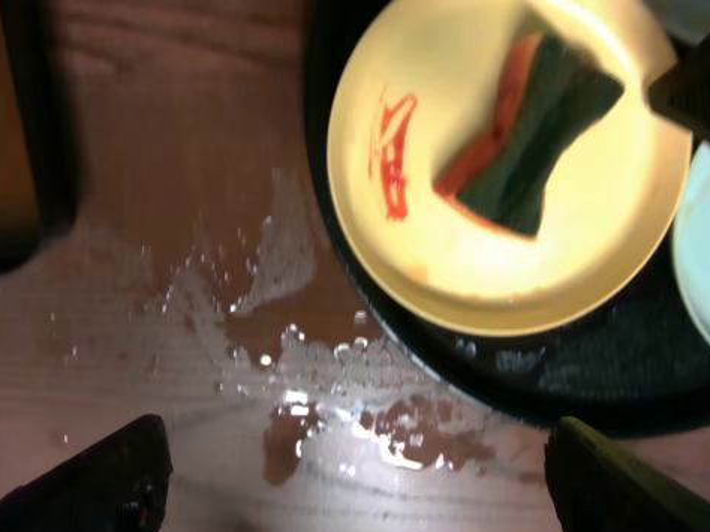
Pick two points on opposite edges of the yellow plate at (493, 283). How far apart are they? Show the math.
Physical span ~ 18.4 cm
Edge pixels: (328, 167), (688, 167)
Span in the image = 688 - 328 = 360 px
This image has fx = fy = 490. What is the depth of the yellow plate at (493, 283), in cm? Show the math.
Distance from the camera = focal length * physical span / span in the image = 490 * 18.4 / 360 = 25.0 cm
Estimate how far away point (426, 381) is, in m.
0.284
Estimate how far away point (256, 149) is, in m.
0.253
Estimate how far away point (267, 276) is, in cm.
26.6
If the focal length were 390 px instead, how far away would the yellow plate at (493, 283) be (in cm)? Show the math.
Distance from the camera = focal length * physical span / span in the image = 390 * 18.4 / 360 = 19.9 cm
